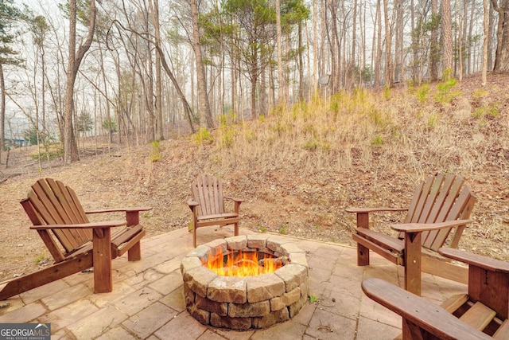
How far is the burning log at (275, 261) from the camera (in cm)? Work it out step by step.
Endpoints: (258, 262), (290, 262)
Actual size ≈ 31.2 cm
Apparent size = 290 − 258 = 32 px
Focal length ≈ 210 px
Depth = focal length × actual size / apparent size = 210 × 31.2 / 32 = 204.8 cm
